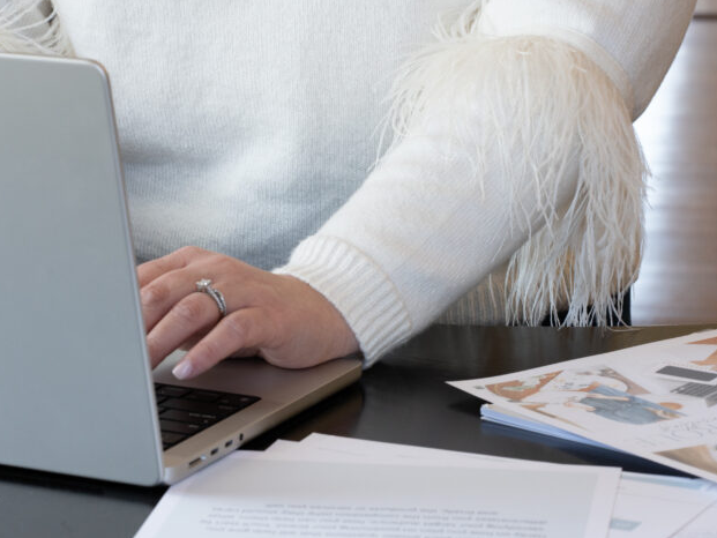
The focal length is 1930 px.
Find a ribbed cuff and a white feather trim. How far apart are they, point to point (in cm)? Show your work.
Ribbed cuff: at (352, 292), depth ≈ 125.8 cm
White feather trim: at (545, 157), depth ≈ 134.9 cm
Difference across the image ≈ 16.4 cm
Depth difference = 134.9 - 125.8 = 9.1 cm
Distance = sqrt(difference across the image^2 + depth difference^2) = sqrt(16.4^2 + 9.1^2) = 18.8 cm
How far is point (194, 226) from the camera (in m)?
1.600
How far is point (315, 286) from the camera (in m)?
1.250
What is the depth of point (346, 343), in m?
1.251
